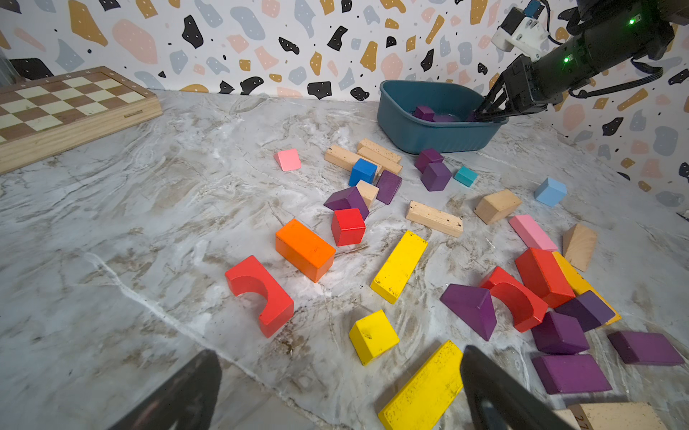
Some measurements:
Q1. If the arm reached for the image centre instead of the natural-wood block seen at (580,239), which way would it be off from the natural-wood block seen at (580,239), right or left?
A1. left

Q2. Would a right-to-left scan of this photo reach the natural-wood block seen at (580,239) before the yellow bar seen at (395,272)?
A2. yes

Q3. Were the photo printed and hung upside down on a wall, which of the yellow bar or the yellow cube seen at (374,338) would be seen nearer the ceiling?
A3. the yellow cube

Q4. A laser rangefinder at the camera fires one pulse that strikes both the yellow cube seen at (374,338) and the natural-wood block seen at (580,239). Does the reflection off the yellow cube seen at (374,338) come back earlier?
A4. yes

